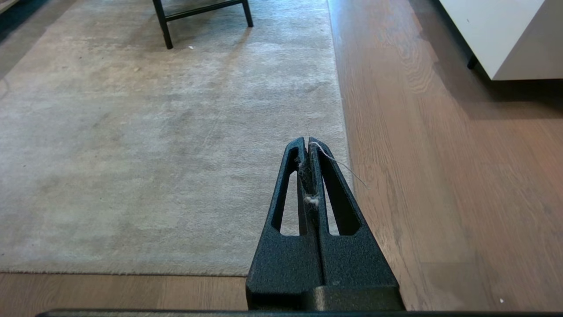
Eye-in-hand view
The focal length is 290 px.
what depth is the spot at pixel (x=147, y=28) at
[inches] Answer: Roughly 55.3 inches.
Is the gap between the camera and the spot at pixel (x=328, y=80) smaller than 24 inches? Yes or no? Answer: No.
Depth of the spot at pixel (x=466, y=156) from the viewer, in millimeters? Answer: Roughly 883 millimeters.
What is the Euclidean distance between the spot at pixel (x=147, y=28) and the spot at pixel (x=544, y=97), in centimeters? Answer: Roughly 174.7 centimeters.
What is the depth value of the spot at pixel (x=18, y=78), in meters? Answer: Roughly 1.204 meters.
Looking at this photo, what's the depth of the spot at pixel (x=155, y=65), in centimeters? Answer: Roughly 121.9 centimeters.
